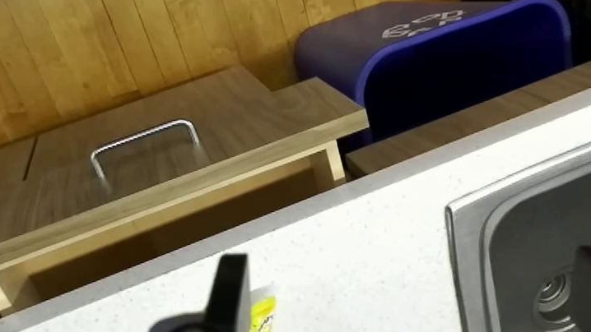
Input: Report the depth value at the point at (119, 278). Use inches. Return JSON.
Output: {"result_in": 21.3}
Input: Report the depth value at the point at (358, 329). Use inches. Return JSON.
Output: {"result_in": 24.9}
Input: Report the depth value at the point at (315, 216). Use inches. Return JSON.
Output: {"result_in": 22.3}
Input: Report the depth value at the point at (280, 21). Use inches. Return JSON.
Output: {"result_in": 52.3}
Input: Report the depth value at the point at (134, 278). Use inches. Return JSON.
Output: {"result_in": 21.1}
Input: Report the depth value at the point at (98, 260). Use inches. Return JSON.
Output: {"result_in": 26.8}
